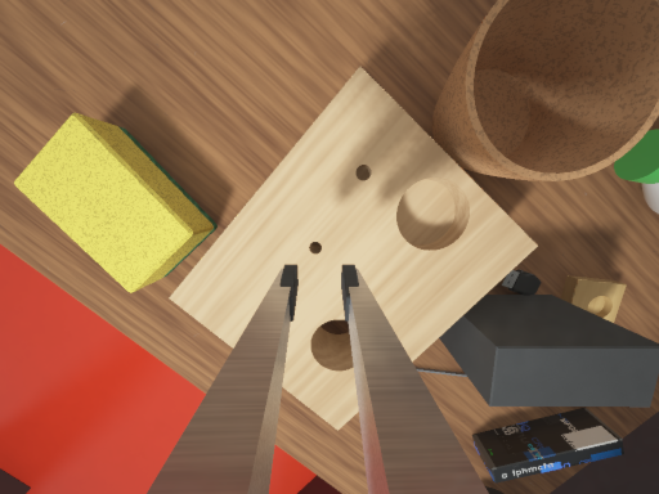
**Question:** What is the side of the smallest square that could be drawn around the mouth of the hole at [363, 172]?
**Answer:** 0.4 inches.

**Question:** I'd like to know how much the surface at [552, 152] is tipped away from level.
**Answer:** 80°.

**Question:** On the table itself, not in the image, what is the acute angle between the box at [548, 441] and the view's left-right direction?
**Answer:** 17°.

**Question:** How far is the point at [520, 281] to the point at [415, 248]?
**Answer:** 4.3 inches.

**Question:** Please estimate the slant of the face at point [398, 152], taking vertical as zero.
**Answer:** 90°.

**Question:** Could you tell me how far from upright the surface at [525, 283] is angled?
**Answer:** 89°.

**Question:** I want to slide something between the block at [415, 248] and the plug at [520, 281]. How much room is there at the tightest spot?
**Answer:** 1.1 inches.

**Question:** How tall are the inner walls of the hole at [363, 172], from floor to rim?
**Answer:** 0.4 inches.

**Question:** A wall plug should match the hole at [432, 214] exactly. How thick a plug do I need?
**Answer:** 1.7 inches.

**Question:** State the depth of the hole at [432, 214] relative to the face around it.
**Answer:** 0.8 inches.

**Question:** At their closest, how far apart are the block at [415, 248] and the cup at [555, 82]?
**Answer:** 0.2 inches.

